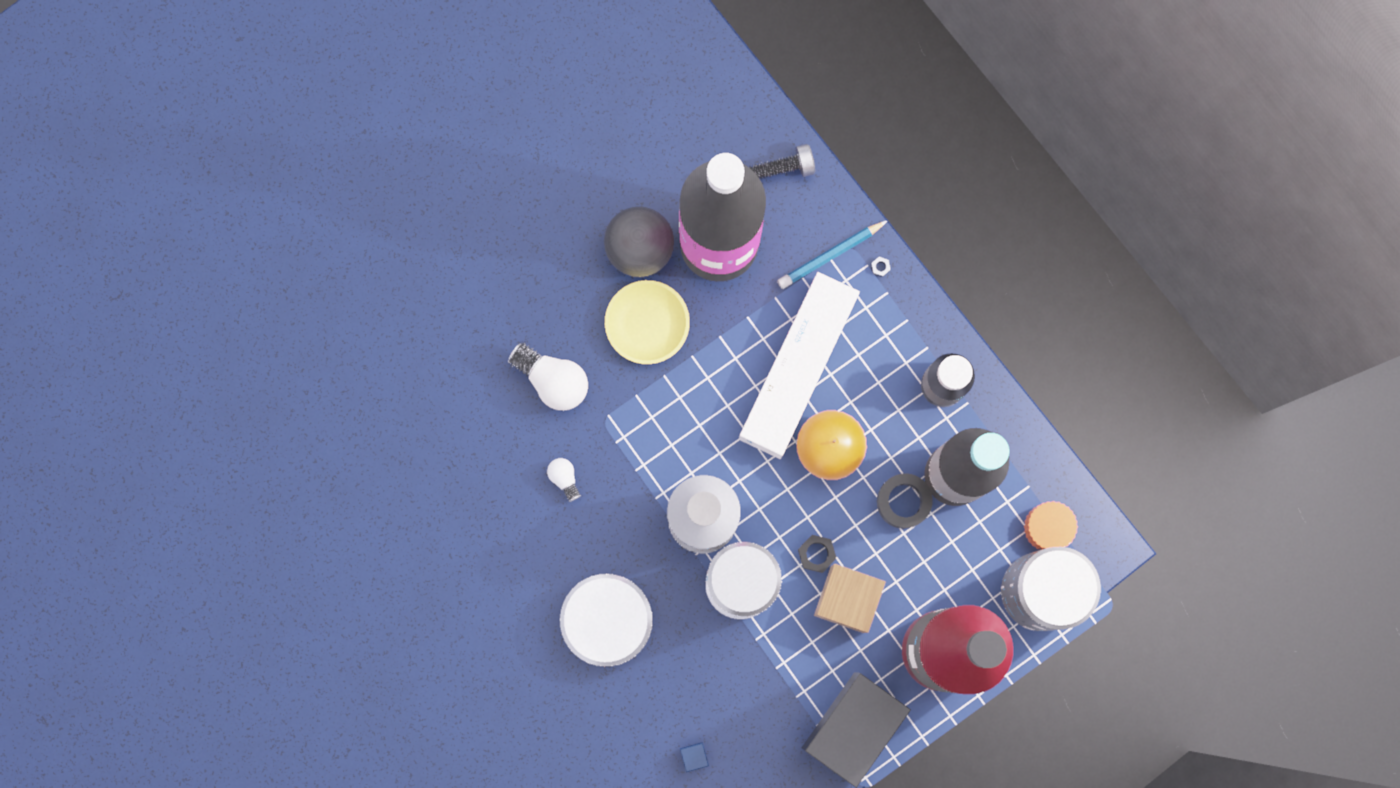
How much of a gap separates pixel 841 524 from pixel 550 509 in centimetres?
27.7

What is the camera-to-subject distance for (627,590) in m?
1.957

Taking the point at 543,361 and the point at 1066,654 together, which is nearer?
the point at 543,361

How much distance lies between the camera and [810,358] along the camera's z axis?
1.983 meters

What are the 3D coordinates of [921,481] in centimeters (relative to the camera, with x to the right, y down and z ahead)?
(20.9, 8.3, 198.7)

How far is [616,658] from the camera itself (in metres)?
1.949

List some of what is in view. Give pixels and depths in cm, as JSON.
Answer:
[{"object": "bottle", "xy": [703, 514], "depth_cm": 186.4}, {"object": "cap", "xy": [1050, 525], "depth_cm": 197.6}]

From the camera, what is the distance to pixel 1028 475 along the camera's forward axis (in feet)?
6.590

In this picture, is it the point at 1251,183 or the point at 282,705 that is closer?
the point at 282,705

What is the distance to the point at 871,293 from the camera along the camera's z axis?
202.8cm

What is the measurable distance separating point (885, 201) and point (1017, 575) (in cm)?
89.5

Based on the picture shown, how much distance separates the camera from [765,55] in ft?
8.925

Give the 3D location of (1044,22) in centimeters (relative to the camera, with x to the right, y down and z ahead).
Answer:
(39.2, -42.3, 240.0)

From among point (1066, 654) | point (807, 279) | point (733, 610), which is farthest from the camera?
point (1066, 654)

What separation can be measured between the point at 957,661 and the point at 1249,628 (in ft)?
3.280

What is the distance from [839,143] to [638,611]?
3.105 feet

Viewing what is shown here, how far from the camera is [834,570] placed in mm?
1945

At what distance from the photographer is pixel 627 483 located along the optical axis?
2.004m
